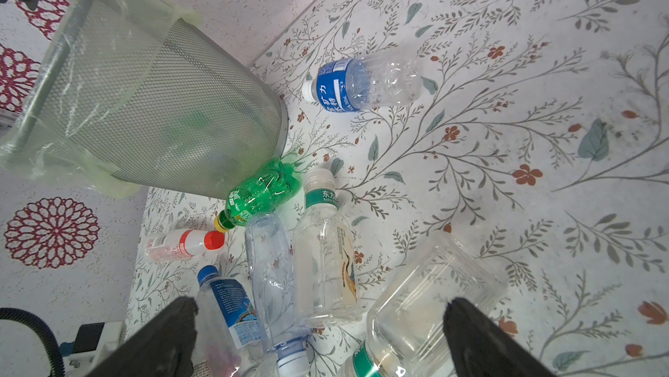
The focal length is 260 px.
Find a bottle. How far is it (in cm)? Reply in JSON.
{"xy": [373, 80], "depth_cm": 33.4}
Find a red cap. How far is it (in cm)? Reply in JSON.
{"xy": [214, 240], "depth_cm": 46.6}
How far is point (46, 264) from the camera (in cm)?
62.8
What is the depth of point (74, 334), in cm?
61.7
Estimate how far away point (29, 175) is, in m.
0.29
